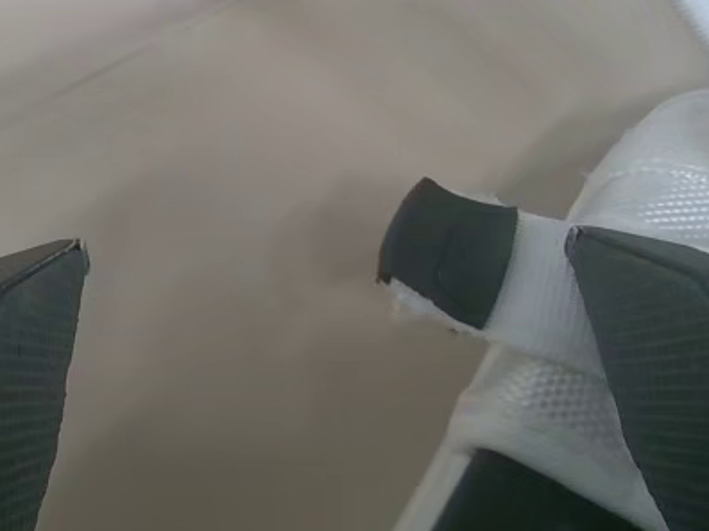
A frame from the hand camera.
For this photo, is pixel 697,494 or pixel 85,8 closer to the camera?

pixel 697,494

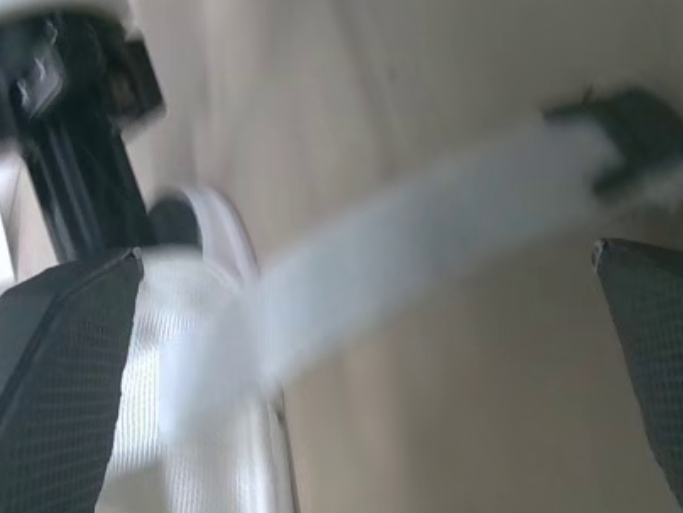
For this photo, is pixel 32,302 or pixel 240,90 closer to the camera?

pixel 32,302

